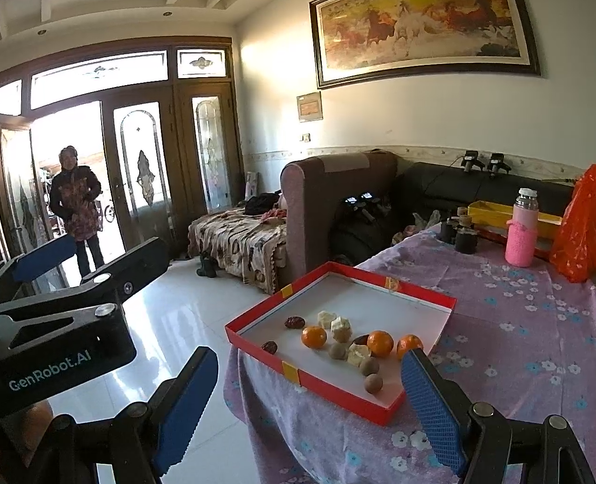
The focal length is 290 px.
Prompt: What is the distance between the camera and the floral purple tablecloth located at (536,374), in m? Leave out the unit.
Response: 0.260

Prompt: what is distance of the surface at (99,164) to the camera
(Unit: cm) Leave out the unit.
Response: 243.8

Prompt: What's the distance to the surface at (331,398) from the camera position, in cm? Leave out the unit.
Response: 28.0

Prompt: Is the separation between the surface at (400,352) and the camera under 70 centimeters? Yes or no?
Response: yes

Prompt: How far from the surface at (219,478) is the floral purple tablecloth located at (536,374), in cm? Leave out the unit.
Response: 105.9

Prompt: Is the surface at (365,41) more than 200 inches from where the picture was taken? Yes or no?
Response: no

